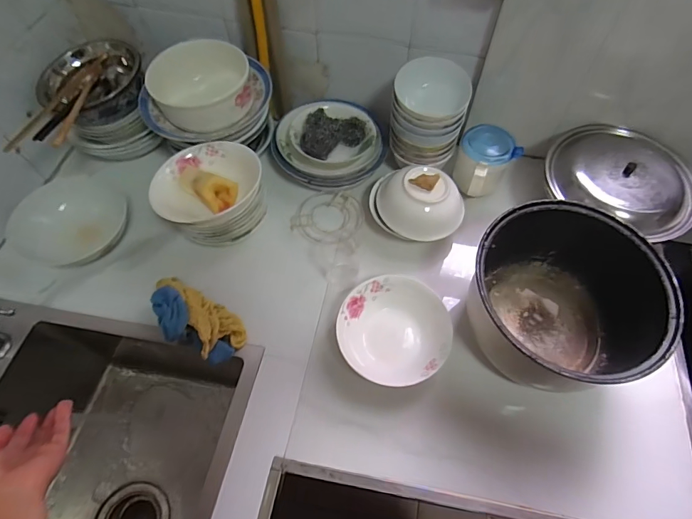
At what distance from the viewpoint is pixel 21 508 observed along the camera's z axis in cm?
35.8

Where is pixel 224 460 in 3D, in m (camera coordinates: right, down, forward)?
(-0.147, 0.246, 0.523)

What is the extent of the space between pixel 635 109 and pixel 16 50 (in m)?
0.965

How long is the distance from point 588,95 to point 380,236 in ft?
1.323

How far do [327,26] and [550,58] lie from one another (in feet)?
1.366

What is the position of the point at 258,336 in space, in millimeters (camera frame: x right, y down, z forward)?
(-123, 109, 603)

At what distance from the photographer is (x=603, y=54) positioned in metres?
0.581

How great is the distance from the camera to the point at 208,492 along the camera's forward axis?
1.665 ft

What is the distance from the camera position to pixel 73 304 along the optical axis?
64.9 centimetres

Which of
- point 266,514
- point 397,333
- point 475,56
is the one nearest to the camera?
point 266,514

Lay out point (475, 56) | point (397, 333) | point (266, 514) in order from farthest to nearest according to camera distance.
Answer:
point (475, 56) > point (397, 333) > point (266, 514)

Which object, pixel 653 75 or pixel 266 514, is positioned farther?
pixel 653 75

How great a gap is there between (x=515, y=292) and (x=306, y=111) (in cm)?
43.7

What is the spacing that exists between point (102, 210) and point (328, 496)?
1.068 m

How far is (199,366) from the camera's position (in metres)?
0.737

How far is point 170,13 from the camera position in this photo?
70.5 centimetres

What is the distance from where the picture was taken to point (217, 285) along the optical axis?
0.659 meters

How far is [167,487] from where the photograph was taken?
683 mm

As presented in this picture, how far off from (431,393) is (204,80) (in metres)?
0.604

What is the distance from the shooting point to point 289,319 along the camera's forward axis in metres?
0.614

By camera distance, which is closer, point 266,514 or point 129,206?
point 266,514

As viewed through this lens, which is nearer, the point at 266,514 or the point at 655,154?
the point at 266,514

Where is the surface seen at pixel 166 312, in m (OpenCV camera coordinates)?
(-0.233, 0.069, 0.565)
